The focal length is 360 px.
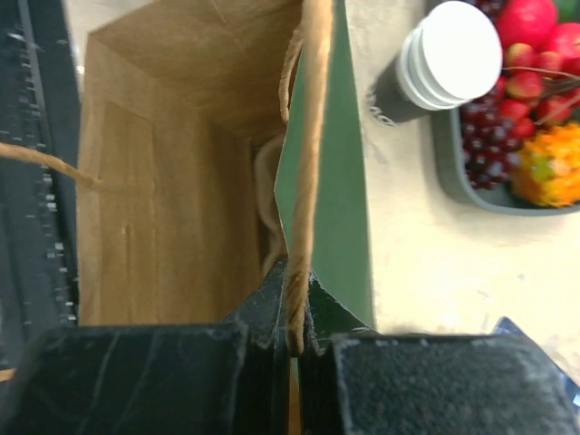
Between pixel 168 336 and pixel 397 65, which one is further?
pixel 397 65

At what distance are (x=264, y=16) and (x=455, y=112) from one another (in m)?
0.317

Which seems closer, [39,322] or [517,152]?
[39,322]

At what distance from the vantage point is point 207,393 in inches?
1.19

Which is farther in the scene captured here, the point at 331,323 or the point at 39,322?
the point at 39,322

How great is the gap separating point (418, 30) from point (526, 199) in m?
0.283

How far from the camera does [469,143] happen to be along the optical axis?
443 millimetres

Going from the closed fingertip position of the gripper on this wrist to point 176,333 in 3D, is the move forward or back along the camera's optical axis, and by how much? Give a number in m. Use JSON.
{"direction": "back", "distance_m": 0.116}

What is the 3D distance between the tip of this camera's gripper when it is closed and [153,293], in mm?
98

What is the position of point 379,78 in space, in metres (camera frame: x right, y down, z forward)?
(0.098, -0.172, 0.422)

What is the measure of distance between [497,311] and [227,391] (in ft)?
1.818

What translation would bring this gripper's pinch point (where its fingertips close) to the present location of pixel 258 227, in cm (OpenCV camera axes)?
(-3.8, -1.4, 21.7)

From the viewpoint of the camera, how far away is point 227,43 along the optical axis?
7.67 inches

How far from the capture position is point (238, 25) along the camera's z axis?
18.1 centimetres

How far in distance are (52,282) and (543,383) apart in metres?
0.413

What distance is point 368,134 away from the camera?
457mm

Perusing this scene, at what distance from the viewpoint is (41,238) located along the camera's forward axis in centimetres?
34.6

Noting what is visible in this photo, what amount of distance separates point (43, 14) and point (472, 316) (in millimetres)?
619

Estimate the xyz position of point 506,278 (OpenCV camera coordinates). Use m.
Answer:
(0.298, 0.079, 0.503)

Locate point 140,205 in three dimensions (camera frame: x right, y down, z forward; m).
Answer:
(-0.087, -0.010, 0.196)

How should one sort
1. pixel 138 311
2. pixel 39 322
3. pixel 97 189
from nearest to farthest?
pixel 97 189, pixel 138 311, pixel 39 322

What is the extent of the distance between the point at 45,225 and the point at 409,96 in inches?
15.26

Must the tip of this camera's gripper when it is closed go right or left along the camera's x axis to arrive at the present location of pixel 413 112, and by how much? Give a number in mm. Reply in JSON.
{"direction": "right", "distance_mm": 131}

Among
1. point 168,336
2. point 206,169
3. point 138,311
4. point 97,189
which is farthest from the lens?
point 206,169

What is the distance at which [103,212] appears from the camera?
17.1cm

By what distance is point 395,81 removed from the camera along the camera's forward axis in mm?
372

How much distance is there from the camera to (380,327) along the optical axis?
44.4cm
